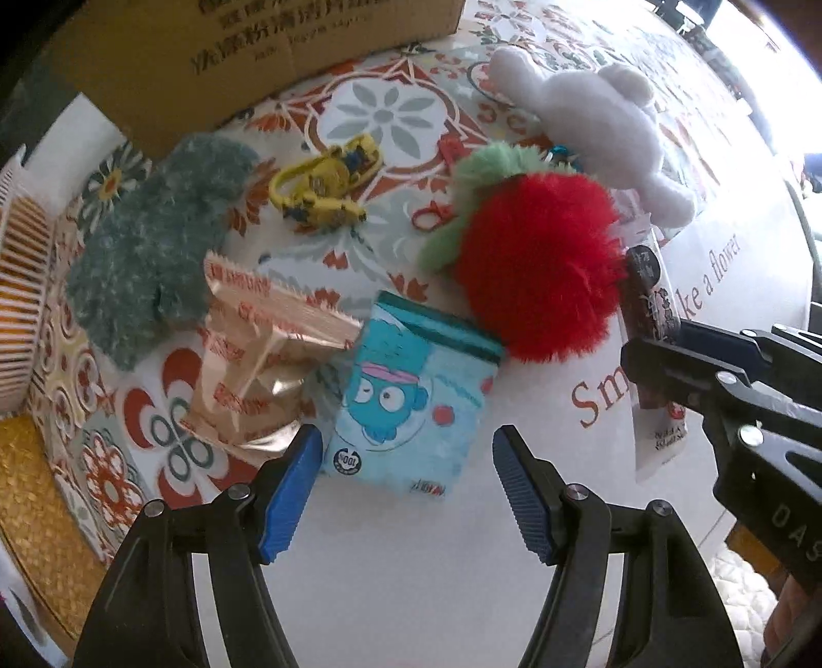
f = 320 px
- Which direction, left or right as seen in the image, should the yellow toy at (315, 202) be nudged to get it farther from the grey-green fuzzy mitt at (147, 246)?
- Right
- If the copper-coloured snack bag at (269, 337) were knocked straight sideways toward the closer of the photo's left and right edges, which edge would it head for, left or right?
- Left
- If pixels are streamed from the bottom row upward, does the blue cartoon packet at (424, 374) arrive before the yellow toy at (315, 202)?
- Yes
- If the blue cartoon packet at (424, 374) should be pushed toward the grey-green fuzzy mitt at (147, 246), do the fingers go on its left or right side in the camera image?
- Right
